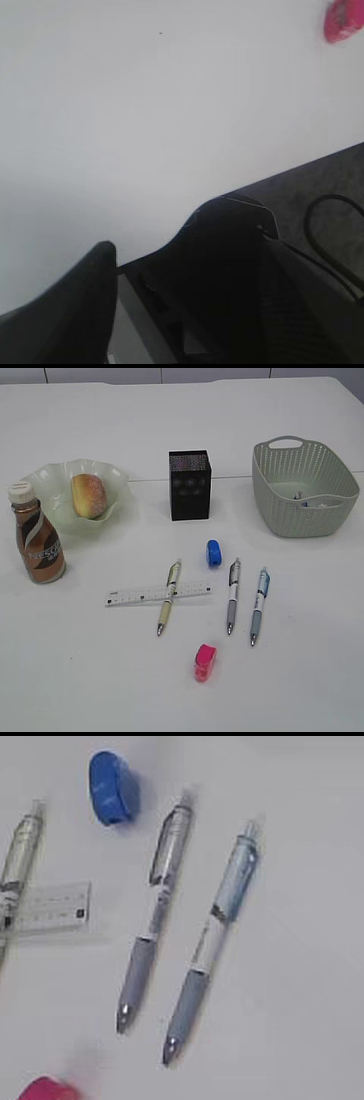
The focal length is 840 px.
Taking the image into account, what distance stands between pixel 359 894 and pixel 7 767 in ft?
0.818

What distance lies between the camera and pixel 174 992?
1.600 ft

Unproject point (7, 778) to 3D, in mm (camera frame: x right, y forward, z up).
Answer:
(-111, 567, 90)

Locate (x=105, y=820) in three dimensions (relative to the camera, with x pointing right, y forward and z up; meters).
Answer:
(-0.045, 0.511, 0.057)

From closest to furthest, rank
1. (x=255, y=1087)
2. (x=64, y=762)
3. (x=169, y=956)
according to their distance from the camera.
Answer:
1. (x=255, y=1087)
2. (x=169, y=956)
3. (x=64, y=762)

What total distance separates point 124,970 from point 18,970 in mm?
69

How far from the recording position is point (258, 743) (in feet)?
1.688

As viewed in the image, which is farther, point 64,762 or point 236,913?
point 64,762

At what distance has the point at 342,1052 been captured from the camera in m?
0.446

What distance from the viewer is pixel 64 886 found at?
0.530 m

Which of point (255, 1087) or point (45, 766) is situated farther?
point (45, 766)

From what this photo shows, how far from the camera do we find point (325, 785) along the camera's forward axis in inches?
19.39

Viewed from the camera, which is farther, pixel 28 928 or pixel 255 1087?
pixel 28 928

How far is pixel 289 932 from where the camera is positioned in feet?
1.559

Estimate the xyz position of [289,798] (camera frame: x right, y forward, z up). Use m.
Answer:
(0.063, 0.498, 0.071)

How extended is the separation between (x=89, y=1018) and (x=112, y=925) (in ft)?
0.187

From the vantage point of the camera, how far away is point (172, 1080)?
47.4cm

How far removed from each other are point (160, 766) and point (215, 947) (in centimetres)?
12.6

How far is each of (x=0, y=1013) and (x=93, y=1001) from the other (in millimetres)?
60

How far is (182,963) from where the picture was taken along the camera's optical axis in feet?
1.610

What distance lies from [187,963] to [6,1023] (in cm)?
11.8

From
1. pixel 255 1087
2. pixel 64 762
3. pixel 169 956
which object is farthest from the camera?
pixel 64 762

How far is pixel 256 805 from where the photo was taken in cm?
50.4
